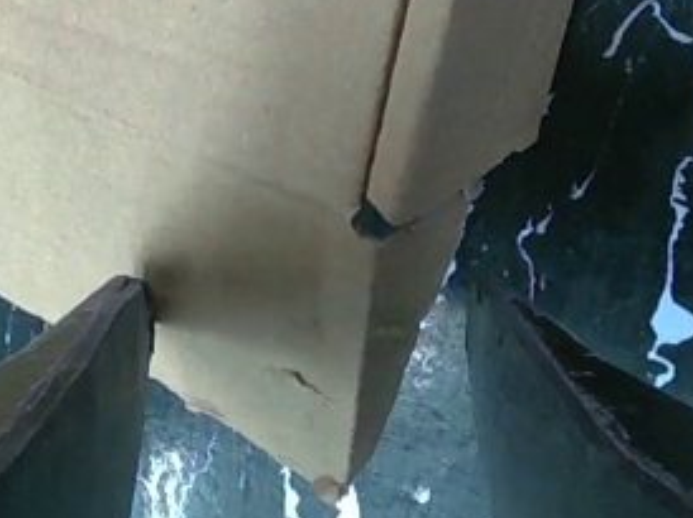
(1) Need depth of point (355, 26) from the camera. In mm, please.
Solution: Looks like 112 millimeters.
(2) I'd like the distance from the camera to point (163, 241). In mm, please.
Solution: The depth is 142 millimeters.
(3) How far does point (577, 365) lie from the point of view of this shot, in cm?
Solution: 10.9 centimeters from the camera.
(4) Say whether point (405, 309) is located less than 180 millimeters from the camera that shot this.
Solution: yes
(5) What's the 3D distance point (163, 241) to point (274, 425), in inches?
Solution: It comes to 1.3 inches.
